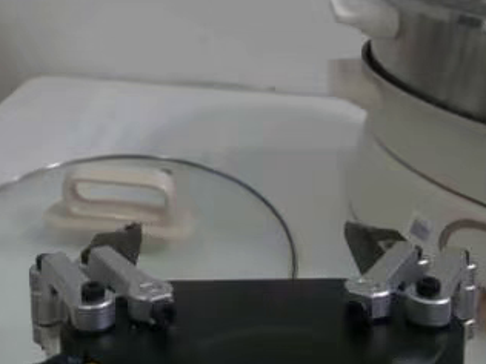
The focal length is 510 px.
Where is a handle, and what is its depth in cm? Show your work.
Pixel: (362, 11)
Edge pixels: (334, 13), (397, 13)
Span in the image = 397 − 334 = 63 px
Real span ≈ 4.4 cm
Depth = focal length × real span / span in the image = 510 × 4.4 / 63 = 35.6 cm
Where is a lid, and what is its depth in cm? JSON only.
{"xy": [236, 244], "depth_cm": 42.2}
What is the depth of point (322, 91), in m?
0.748
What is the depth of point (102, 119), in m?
0.636
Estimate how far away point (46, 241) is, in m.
0.415
